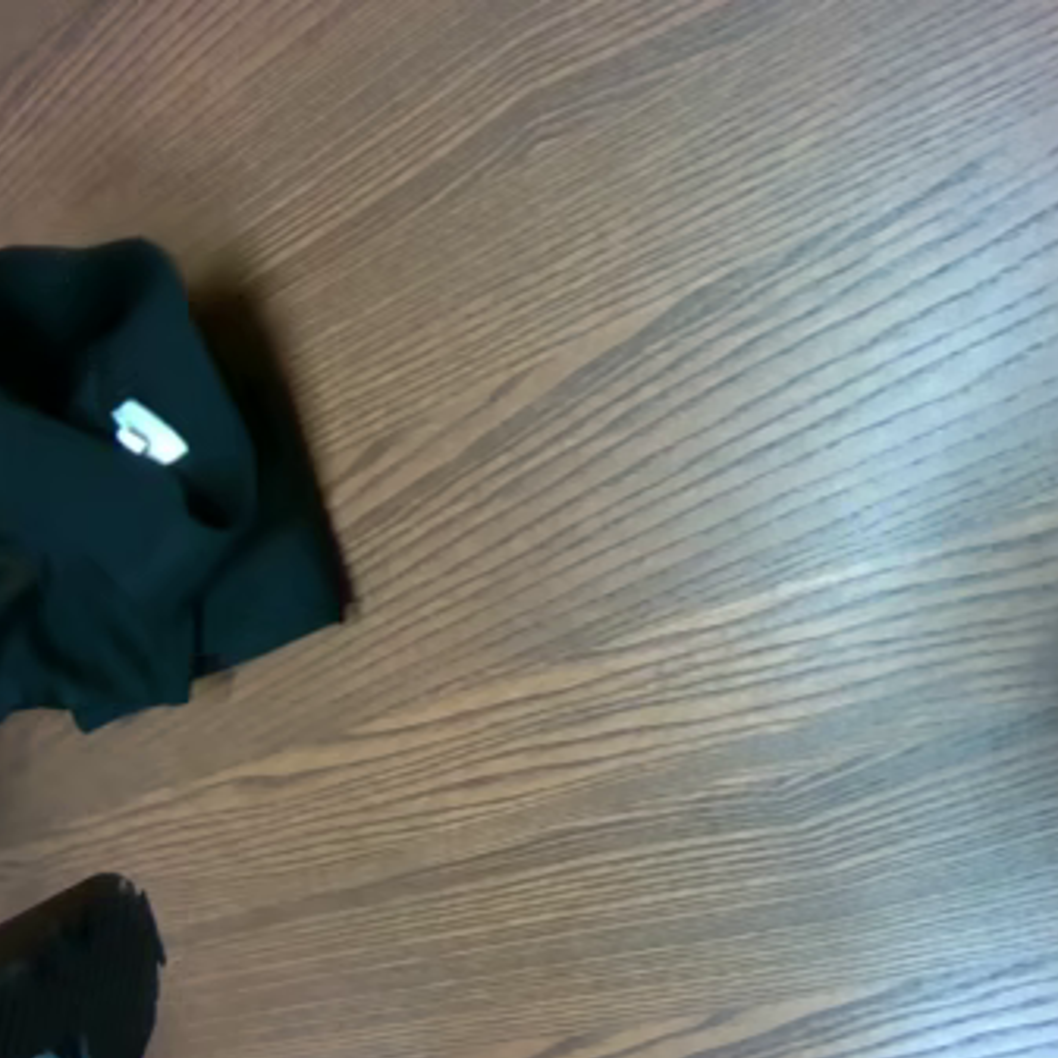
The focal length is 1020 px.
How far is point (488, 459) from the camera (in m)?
0.441
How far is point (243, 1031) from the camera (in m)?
0.536
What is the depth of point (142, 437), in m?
0.452
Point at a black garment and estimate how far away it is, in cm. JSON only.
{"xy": [189, 563], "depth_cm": 44.9}
